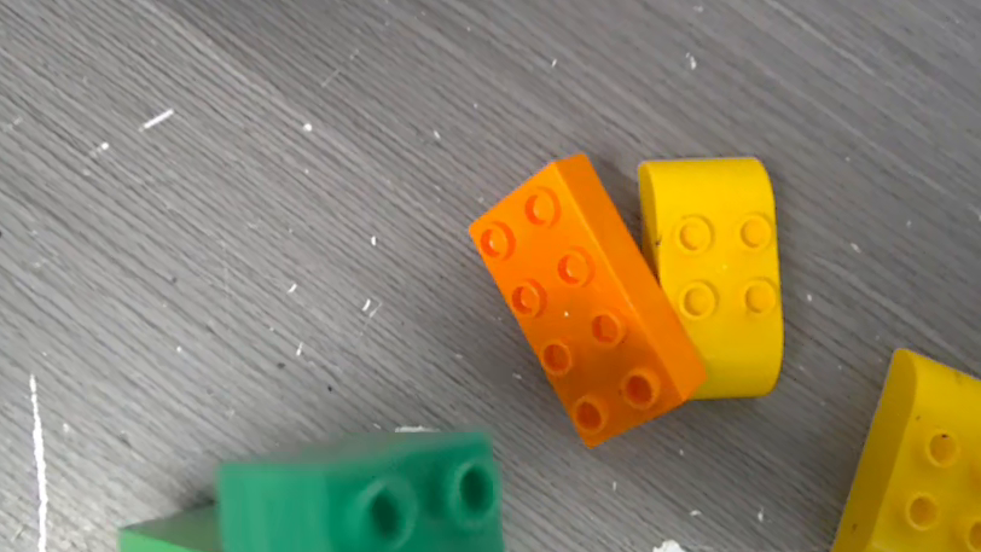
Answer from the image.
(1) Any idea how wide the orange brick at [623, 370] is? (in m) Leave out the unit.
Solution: 0.03
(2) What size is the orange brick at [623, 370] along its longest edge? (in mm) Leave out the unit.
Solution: 62
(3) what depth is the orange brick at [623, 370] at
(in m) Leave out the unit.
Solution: 0.20
